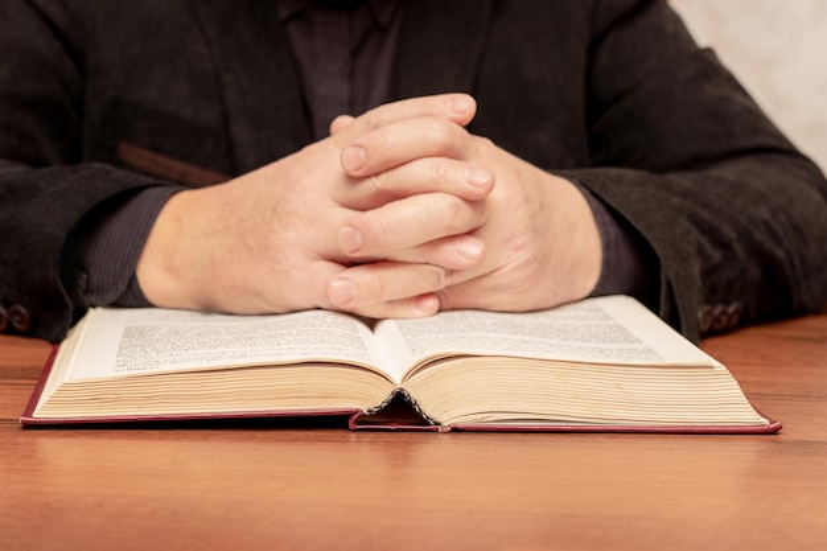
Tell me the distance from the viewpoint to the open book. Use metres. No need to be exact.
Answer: 0.66
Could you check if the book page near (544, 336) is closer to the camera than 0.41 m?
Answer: No.
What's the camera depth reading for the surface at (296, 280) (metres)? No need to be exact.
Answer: 0.74
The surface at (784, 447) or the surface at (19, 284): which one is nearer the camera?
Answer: surface at (784, 447)
